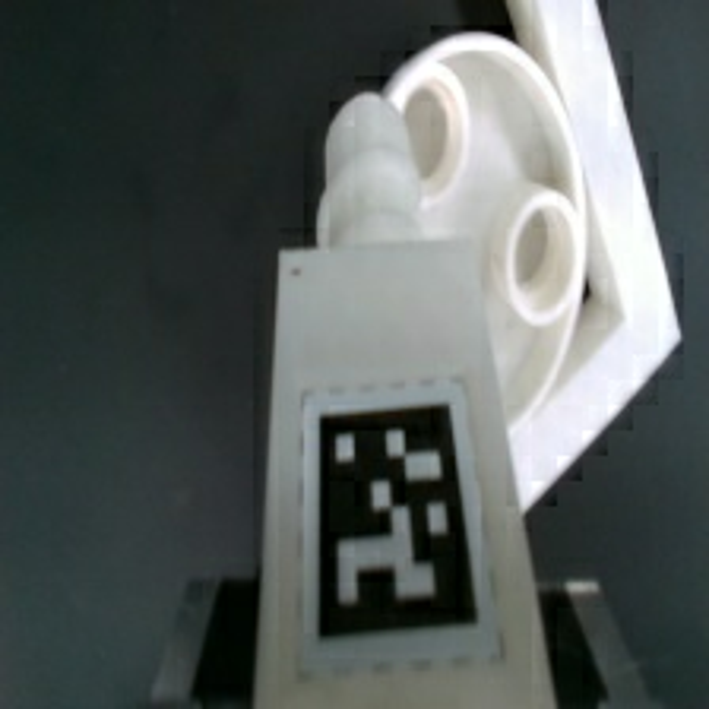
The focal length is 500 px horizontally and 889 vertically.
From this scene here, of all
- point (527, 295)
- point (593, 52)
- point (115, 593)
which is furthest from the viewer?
point (115, 593)

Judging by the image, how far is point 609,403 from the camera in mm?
219

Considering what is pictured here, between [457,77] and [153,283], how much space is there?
14.5 centimetres

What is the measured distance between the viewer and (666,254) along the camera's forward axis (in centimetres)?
24.2

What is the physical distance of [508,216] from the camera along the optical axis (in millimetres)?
214

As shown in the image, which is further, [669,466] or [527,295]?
[669,466]

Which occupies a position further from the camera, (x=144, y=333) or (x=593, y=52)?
(x=144, y=333)

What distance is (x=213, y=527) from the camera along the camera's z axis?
0.247m

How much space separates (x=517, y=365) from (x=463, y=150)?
0.220 ft

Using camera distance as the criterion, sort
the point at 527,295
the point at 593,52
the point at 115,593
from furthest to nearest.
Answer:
the point at 115,593
the point at 527,295
the point at 593,52

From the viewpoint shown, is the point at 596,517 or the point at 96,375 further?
the point at 596,517

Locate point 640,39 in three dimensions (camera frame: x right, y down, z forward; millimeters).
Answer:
(127, -79, 227)

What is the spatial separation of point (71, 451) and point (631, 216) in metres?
0.257

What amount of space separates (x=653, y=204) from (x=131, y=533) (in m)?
0.266

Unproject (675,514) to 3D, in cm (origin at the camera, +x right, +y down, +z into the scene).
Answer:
(16.5, 4.9, 26.2)

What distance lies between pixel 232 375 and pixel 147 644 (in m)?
0.092

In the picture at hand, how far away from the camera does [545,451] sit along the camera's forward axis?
0.221 metres

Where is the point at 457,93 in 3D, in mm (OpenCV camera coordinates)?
(39, -57, 197)

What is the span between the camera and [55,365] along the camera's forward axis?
231 millimetres

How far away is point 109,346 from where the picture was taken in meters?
0.231

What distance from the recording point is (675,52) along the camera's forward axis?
9.01 inches

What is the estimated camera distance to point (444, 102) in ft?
0.671
